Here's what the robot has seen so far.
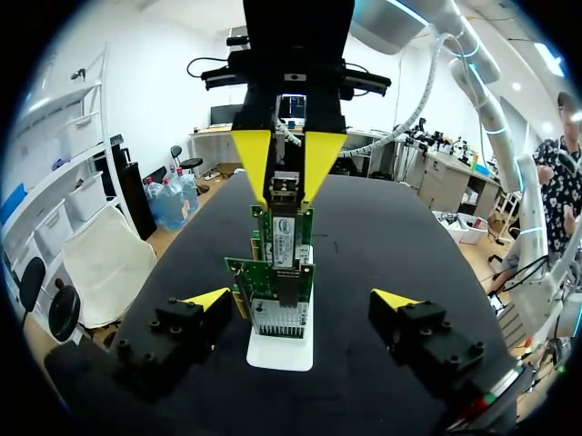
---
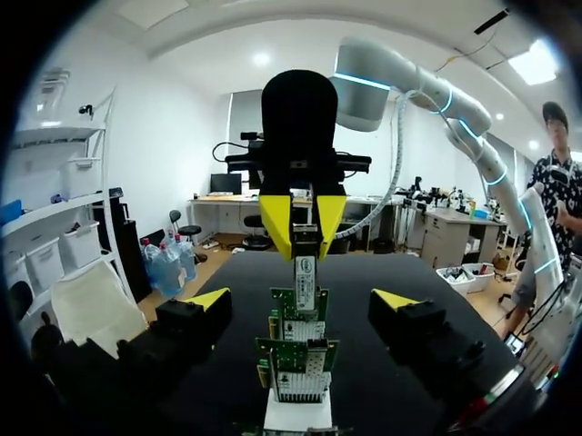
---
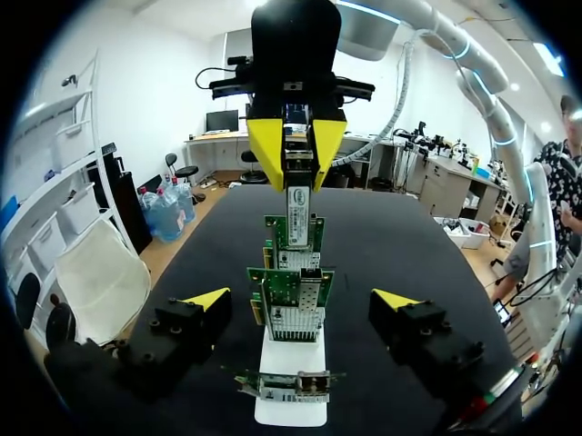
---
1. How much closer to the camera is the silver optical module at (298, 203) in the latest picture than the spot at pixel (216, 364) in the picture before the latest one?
3.7 inches
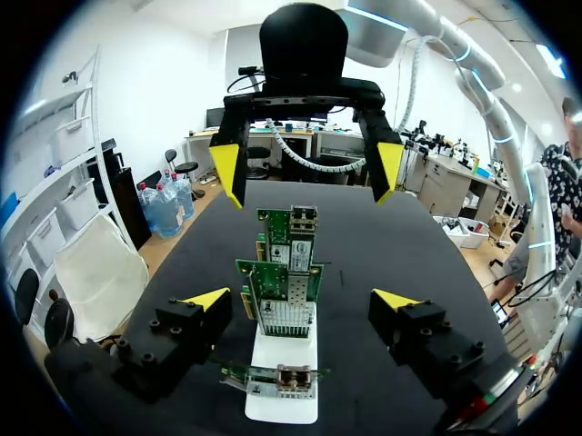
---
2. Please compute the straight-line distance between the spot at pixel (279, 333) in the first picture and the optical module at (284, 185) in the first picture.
about 6.3 inches
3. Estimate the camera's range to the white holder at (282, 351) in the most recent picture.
about 7.6 inches
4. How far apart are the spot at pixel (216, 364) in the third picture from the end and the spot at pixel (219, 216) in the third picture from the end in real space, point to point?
about 129.6 inches
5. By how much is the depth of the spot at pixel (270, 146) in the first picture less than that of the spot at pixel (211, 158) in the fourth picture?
113.4 inches
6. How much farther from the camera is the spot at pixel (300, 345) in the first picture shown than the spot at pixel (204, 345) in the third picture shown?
5.4 inches
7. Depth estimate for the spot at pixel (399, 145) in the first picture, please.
about 88.6 inches
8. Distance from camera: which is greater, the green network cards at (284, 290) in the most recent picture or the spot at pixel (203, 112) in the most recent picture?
the spot at pixel (203, 112) in the most recent picture
